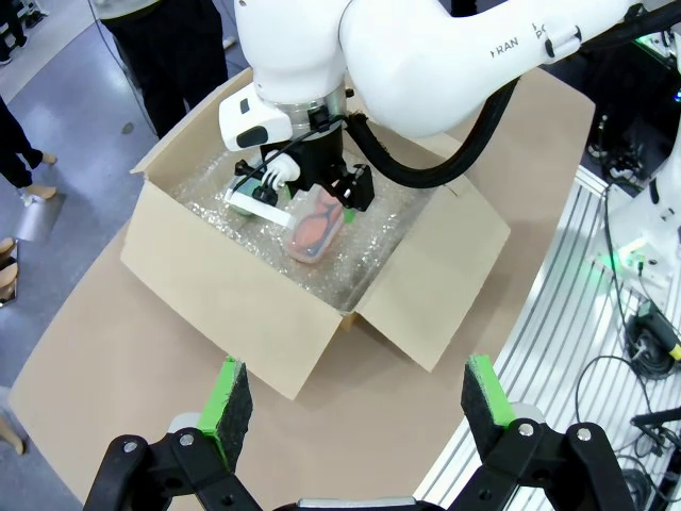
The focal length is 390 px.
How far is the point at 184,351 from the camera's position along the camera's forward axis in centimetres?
49.8

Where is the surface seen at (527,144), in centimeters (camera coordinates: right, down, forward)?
(34.7, -21.9, 63.9)

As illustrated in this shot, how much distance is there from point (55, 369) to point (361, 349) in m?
0.484

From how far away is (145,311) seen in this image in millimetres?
519

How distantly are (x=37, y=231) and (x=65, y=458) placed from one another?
175.6 cm

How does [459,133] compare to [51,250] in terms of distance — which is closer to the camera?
[459,133]

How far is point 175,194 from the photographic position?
0.573 m

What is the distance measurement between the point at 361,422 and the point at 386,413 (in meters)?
0.035

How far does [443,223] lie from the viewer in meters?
0.475

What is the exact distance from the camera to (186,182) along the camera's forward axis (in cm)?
58.4

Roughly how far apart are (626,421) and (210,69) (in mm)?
1410

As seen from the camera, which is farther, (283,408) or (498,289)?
(498,289)

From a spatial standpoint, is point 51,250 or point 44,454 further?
point 51,250

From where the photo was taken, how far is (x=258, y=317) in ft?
1.474

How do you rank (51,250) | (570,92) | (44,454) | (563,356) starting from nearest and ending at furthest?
(44,454) → (563,356) → (570,92) → (51,250)

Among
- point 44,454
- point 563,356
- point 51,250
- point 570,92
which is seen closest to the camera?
point 44,454

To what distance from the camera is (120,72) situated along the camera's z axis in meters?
2.074

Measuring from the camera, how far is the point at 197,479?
0.079m

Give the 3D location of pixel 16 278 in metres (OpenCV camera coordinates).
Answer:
(-1.708, 0.087, 1.520)

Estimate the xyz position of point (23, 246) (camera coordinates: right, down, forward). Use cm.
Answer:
(-171.9, -8.3, 159.2)

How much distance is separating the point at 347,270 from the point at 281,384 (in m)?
0.181

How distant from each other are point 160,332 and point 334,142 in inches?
14.12

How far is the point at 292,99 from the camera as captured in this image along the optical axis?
1.074ft
